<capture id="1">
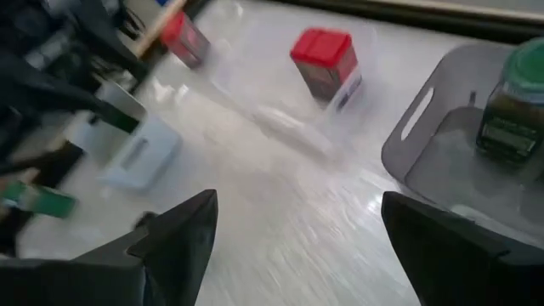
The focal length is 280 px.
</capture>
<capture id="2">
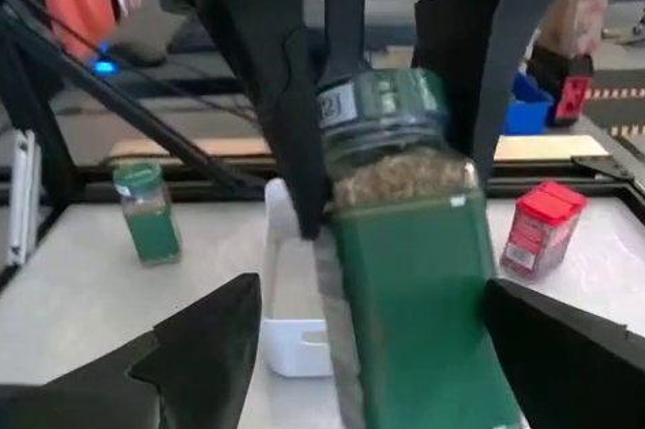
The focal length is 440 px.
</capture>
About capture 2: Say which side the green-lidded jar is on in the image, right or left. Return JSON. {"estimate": "left"}
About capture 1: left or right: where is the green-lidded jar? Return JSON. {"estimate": "right"}
